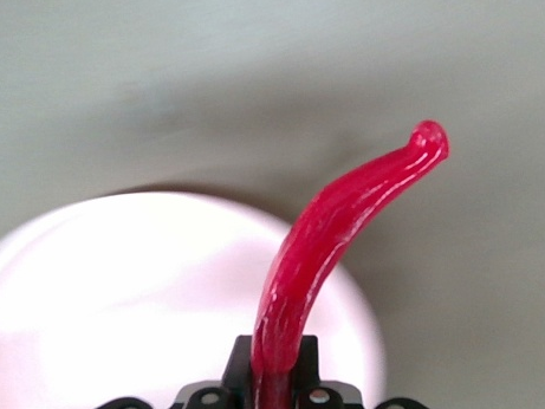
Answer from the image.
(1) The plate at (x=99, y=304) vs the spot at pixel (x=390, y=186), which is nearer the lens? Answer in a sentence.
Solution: Looking at the plate at (x=99, y=304) and the spot at pixel (x=390, y=186), the camera sits closer to the spot at pixel (x=390, y=186).
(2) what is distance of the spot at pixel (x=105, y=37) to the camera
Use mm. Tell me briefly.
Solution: The depth of the spot at pixel (x=105, y=37) is 204 millimetres.
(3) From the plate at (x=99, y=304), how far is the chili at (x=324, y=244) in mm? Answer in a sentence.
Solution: distance from the plate at (x=99, y=304) to the chili at (x=324, y=244) is roughly 145 millimetres
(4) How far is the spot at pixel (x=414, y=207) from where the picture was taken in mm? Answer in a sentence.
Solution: In this image, the depth of the spot at pixel (x=414, y=207) is roughly 223 millimetres.
